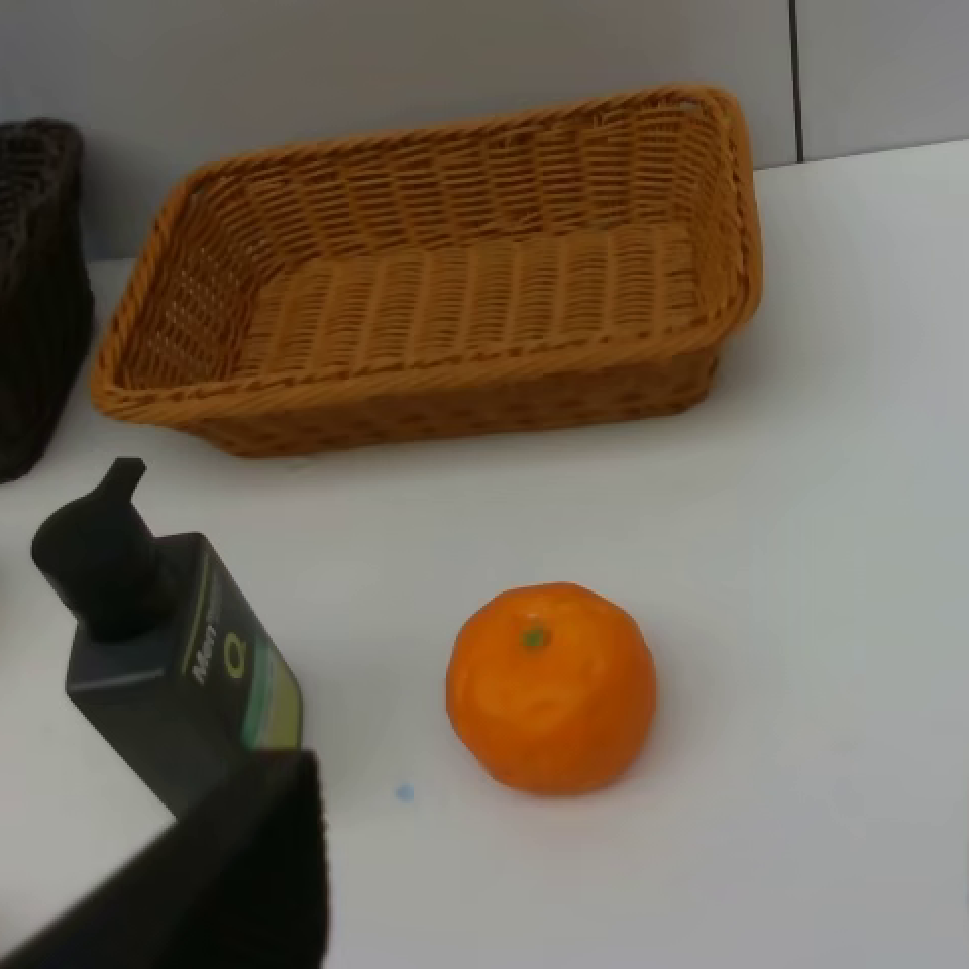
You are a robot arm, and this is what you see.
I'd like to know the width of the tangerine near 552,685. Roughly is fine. 7cm
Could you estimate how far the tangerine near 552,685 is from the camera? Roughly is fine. 39cm
